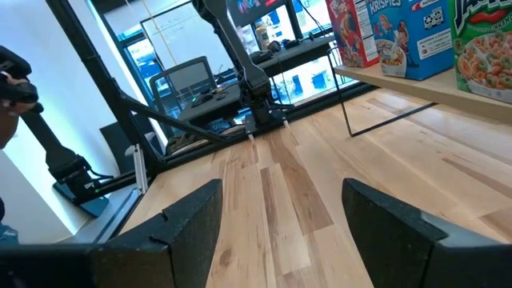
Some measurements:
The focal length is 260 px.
[request] What advance is still needed to bring the fingertips level with the green cereal box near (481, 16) in centimeters? A rough figure will do.
[reply] 9
[request] What's the left-right and up-down distance between where the gripper is pointing and the green cereal box in centimeters? A rough figure will do. Count right and up as positive.
[reply] (+13, +7)
